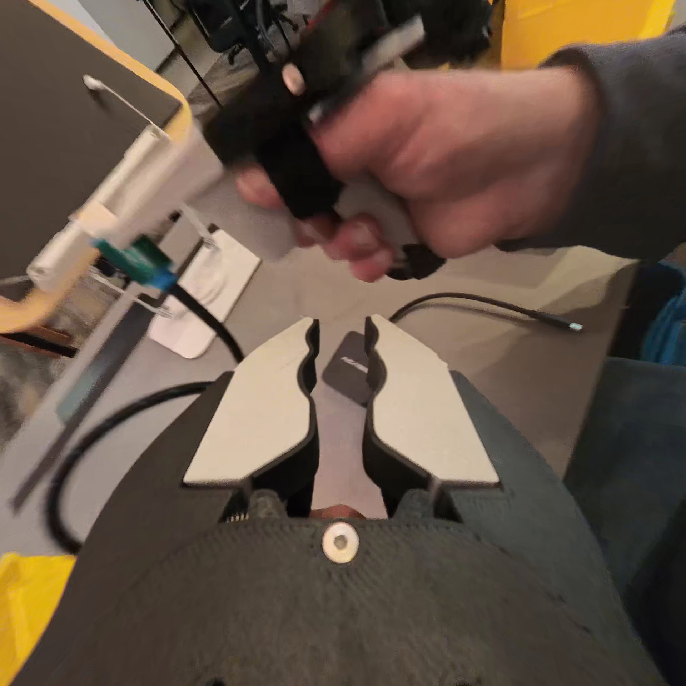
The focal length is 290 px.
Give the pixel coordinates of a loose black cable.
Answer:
(488, 300)

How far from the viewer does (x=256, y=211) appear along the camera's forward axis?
12.9cm

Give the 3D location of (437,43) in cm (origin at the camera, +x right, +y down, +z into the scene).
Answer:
(4.2, -13.3, 12.8)

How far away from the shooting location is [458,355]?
25.2cm

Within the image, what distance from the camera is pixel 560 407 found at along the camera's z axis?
0.206 meters

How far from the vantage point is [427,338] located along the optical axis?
0.891 feet

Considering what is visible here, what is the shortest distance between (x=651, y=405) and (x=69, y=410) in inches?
30.01

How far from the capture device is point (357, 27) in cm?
9.4

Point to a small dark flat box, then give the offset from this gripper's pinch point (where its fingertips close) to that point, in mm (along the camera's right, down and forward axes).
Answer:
[347, 367], offset (4, 35, 138)

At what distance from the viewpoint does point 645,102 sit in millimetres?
112

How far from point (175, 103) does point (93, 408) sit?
0.462 m

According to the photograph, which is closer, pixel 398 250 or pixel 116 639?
pixel 116 639

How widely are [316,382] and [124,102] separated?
0.433 m

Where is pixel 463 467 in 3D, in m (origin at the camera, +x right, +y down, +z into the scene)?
(0.027, 0.028, 0.065)

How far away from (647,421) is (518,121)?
0.787 ft

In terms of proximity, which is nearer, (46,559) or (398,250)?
(398,250)

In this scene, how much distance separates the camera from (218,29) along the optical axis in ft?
7.099

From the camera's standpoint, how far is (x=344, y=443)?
0.263 m
